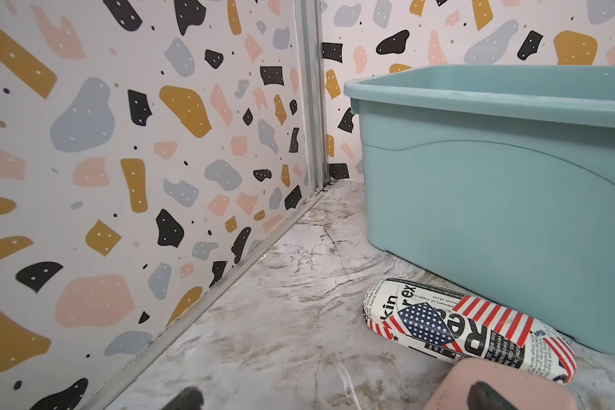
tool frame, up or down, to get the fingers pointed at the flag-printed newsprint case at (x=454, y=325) down
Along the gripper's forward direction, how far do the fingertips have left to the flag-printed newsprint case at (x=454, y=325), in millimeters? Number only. 95
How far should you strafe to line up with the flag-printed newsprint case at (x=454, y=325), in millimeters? right: 92
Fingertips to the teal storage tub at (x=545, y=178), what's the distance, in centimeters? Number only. 19.5
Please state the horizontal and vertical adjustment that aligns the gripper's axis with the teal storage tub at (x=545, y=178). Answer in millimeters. right: 145; up: 43
